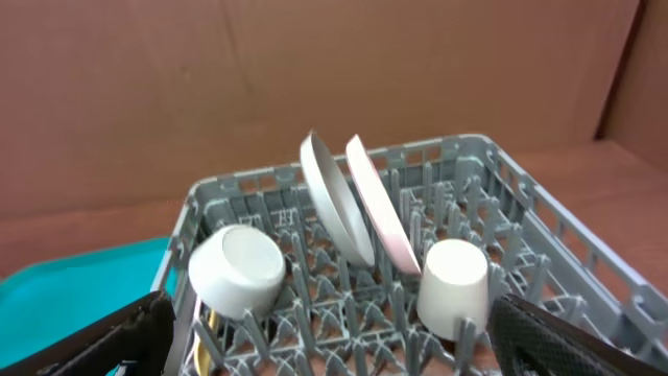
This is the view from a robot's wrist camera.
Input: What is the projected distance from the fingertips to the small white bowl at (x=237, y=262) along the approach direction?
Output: 9.2 in
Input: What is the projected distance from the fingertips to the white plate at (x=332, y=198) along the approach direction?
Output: 9.6 in
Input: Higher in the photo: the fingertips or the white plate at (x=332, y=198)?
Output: The white plate at (x=332, y=198)
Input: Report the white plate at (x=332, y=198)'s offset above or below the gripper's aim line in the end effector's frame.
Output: Down 3.4 in
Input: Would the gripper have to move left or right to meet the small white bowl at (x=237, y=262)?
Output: Left
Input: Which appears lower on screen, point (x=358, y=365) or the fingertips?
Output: Point (x=358, y=365)
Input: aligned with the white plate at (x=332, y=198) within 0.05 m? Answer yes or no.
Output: No
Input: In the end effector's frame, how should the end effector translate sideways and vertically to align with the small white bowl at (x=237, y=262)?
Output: Left 4.1 in / down 6.3 in
